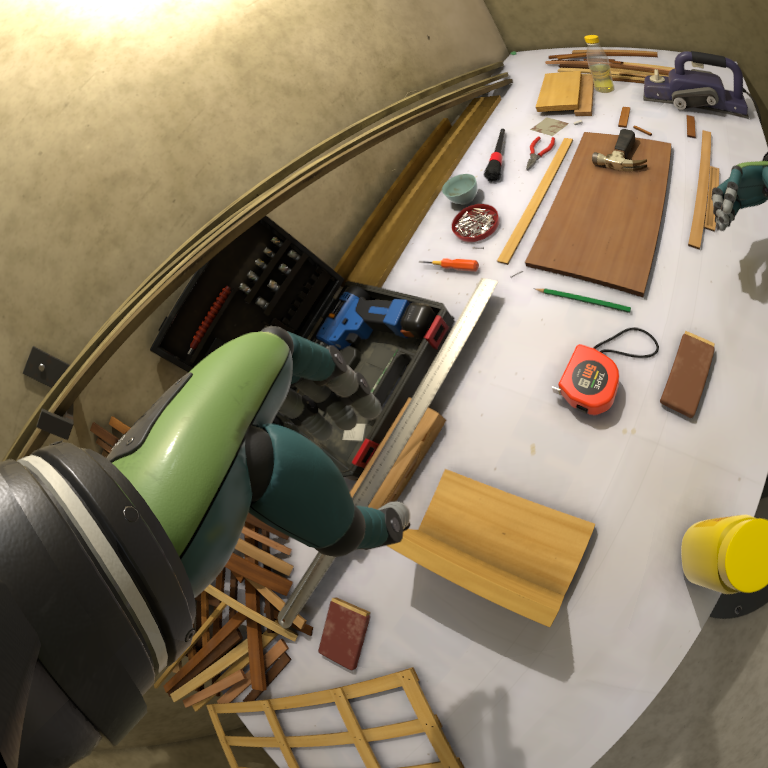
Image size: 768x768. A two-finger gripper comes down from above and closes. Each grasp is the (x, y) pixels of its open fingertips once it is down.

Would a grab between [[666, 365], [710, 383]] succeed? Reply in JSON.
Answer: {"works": true}

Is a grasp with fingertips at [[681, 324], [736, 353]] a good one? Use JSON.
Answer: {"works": false, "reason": "slips"}

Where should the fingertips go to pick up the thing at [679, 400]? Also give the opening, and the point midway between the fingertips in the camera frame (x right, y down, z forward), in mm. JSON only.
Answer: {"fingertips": [[665, 363], [711, 385]], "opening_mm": 71, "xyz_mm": [381, -12, 339]}

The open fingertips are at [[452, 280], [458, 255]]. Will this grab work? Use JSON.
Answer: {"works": true}

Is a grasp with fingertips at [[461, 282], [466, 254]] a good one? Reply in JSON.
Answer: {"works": true}

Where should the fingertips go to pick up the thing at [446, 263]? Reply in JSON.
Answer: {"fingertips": [[458, 282], [461, 255]]}

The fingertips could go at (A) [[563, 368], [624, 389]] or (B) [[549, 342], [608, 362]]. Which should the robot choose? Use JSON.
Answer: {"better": "A", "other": "finger_hits_object"}

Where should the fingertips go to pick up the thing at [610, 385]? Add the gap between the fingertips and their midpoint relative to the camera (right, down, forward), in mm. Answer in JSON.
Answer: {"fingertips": [[562, 370], [620, 404]], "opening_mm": 90, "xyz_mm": [261, 4, 404]}

